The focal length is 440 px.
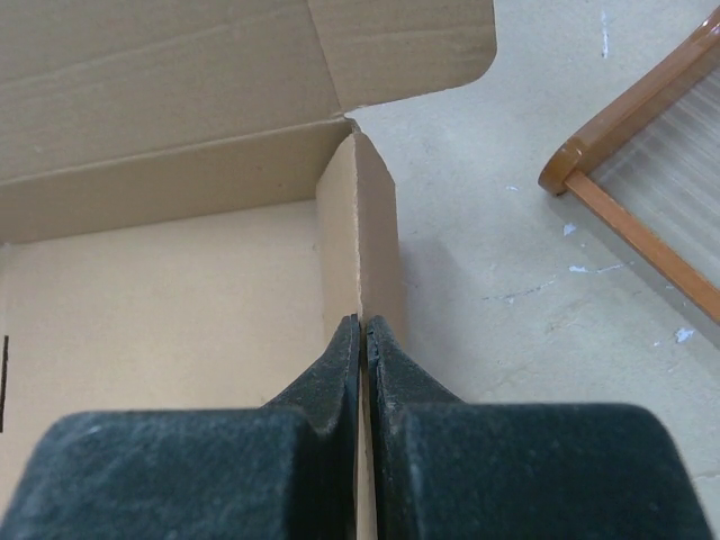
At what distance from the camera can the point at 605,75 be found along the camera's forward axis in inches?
9.62

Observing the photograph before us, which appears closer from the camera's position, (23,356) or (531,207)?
(531,207)

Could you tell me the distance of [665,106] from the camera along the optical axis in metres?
0.222

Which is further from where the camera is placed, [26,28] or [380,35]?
[26,28]

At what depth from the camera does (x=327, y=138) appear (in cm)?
18.1

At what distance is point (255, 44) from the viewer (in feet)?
0.527

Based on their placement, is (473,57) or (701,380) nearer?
(473,57)

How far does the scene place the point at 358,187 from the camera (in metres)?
0.161

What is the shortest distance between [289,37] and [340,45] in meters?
0.019

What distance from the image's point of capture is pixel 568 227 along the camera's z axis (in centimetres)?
22.9

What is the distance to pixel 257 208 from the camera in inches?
9.59

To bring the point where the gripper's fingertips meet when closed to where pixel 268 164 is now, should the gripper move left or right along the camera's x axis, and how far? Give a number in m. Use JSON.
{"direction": "left", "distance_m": 0.044}

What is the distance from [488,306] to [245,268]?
13.2 centimetres

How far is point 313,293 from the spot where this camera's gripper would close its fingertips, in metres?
0.086

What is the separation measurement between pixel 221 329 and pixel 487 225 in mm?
156

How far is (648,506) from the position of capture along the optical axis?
0.029 m

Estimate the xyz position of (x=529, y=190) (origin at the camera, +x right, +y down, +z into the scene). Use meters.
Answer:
(0.088, -0.046, 0.238)

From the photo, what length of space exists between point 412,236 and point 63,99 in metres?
0.176

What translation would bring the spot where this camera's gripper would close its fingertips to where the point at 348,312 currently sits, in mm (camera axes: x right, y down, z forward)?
(-6, -3, 12)

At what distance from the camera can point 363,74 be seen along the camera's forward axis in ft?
0.512

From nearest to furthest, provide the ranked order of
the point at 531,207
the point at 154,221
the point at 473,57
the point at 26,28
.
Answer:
the point at 473,57, the point at 26,28, the point at 531,207, the point at 154,221

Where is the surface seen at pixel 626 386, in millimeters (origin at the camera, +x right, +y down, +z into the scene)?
(121, 52, 204)

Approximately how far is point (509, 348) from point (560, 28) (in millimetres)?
191

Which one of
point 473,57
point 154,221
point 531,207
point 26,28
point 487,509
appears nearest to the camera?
point 487,509

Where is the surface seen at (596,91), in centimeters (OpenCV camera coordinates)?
(12.8, -10.3, 24.3)

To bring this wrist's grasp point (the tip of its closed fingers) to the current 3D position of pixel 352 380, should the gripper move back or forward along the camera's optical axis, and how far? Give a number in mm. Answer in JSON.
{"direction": "back", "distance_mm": 57}
